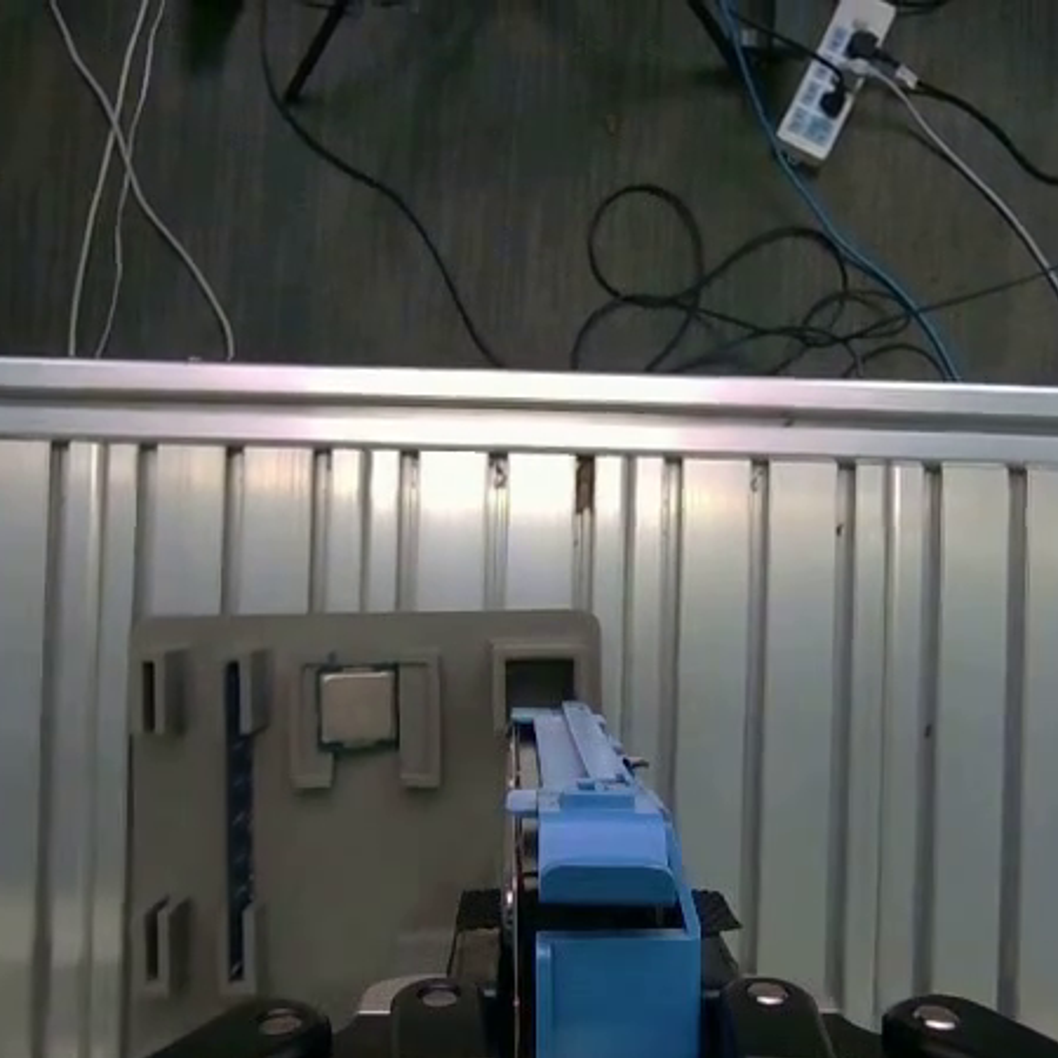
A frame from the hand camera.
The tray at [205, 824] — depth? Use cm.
about 41.3 cm
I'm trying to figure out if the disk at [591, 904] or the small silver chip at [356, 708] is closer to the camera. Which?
the disk
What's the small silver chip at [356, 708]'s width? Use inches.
about 1.3 in
